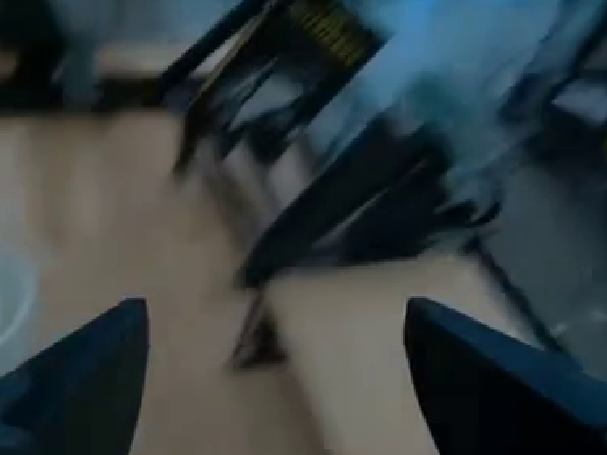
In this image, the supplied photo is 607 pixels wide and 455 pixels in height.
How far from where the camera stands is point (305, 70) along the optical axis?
0.61 metres

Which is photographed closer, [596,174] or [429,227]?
[429,227]

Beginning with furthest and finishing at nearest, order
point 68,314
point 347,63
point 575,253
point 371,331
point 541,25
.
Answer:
point 541,25 → point 575,253 → point 347,63 → point 68,314 → point 371,331

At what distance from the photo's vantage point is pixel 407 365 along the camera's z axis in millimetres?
412

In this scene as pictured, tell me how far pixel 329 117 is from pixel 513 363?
0.74 metres

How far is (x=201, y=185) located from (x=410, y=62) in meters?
2.35

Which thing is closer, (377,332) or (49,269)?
(377,332)

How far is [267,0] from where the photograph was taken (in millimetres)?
578

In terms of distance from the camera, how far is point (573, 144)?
2.44 meters

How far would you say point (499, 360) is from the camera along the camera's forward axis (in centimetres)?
7.9

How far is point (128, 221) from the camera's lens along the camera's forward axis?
620 millimetres

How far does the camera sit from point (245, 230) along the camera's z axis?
2.151 ft

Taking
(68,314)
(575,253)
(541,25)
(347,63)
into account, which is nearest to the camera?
(68,314)

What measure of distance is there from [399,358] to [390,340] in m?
0.01

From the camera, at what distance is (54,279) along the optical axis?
0.53m

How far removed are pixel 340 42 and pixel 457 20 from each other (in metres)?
3.07

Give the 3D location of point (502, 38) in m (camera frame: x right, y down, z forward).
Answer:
(1.169, -1.134, 3.332)

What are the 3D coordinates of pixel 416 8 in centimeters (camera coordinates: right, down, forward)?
(67.4, -133.3, 332.0)

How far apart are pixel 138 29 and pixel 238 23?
200.9cm

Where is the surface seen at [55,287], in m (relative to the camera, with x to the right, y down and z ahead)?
(-0.265, 0.064, 0.527)

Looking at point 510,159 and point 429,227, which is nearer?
point 429,227

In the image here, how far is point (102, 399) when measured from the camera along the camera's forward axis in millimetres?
70

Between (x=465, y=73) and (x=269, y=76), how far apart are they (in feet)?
8.21
